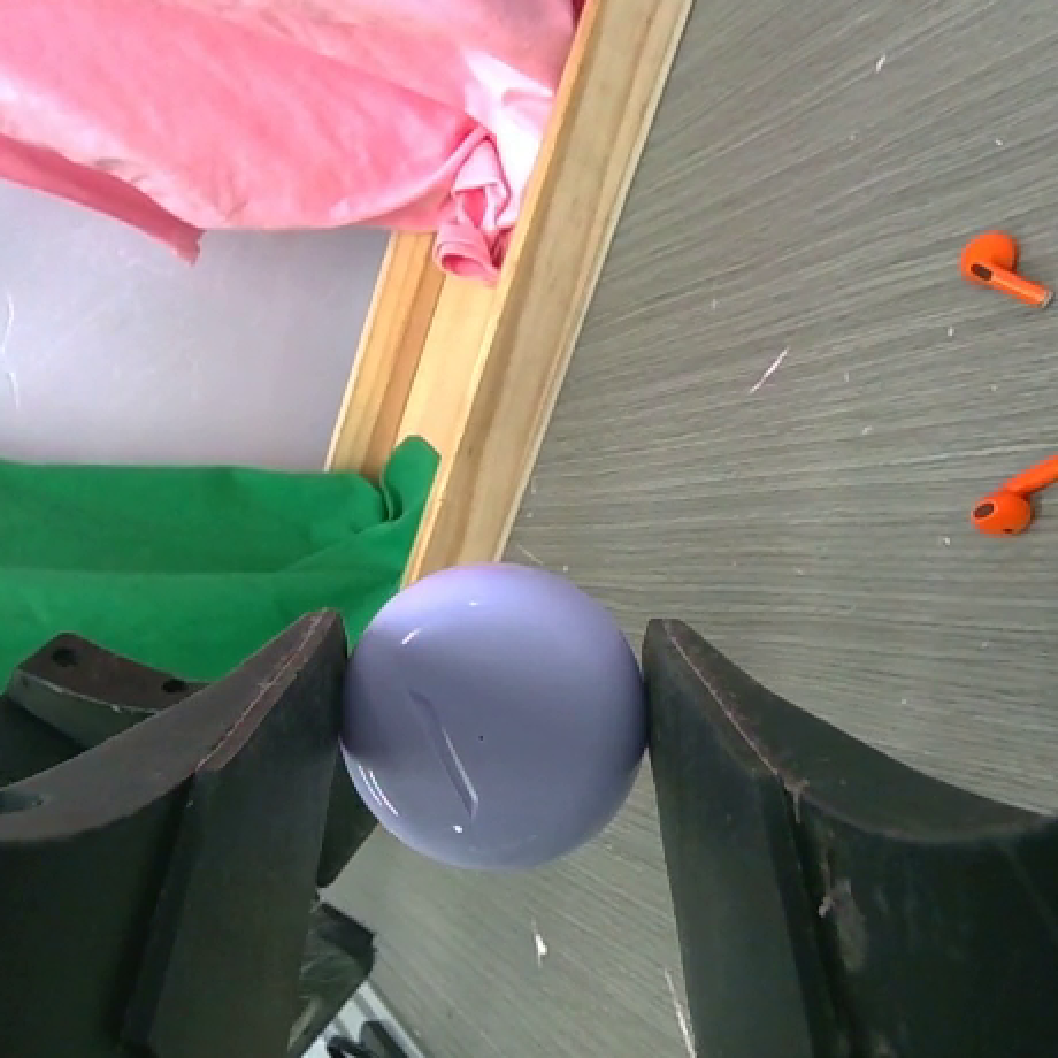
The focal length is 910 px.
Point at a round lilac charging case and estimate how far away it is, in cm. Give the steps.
Position in the image: (486, 709)
Opposite edges: (343, 716), (647, 716)
Size in pixels = 647 − 343 = 304 px
Physical size ≈ 4.7 cm
Distance = focal length × physical size ÷ size in pixels = 910 × 4.7 ÷ 304 = 14.1 cm
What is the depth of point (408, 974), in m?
0.56
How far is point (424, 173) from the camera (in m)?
0.63
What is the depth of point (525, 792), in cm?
13.7
